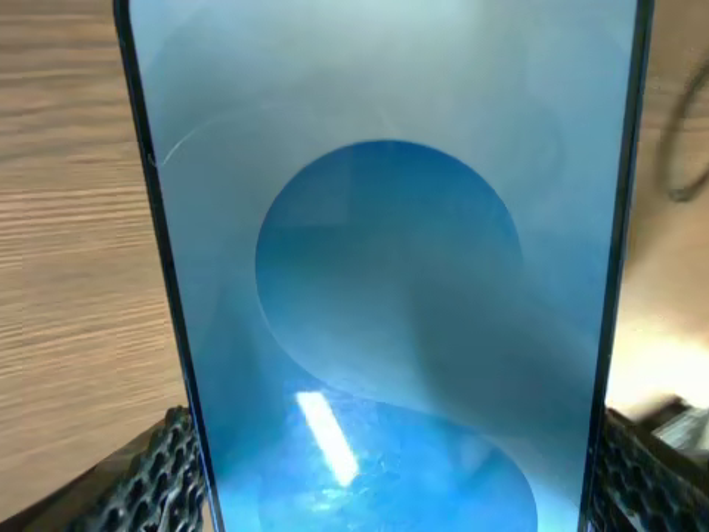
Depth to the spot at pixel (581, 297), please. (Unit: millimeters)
76 mm

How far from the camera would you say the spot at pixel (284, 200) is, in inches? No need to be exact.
3 in

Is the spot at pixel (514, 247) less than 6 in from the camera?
yes

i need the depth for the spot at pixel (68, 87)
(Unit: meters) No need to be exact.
0.15 m

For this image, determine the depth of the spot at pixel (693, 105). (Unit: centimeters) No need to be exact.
30 cm

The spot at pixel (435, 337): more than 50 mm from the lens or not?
yes

